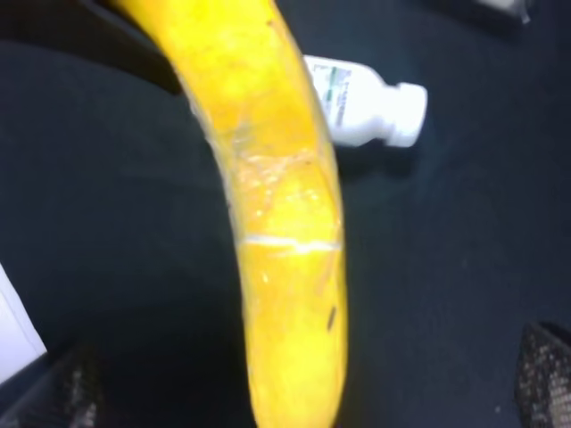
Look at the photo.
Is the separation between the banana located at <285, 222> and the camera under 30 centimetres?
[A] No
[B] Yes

[B] Yes

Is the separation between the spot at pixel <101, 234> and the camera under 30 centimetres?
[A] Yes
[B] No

[B] No

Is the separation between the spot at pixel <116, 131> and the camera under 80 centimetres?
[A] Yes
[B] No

[A] Yes

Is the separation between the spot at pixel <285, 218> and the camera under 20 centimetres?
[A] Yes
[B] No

[A] Yes

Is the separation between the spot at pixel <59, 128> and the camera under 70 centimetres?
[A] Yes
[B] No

[A] Yes

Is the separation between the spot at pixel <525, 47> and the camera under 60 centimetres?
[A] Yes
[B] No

[A] Yes

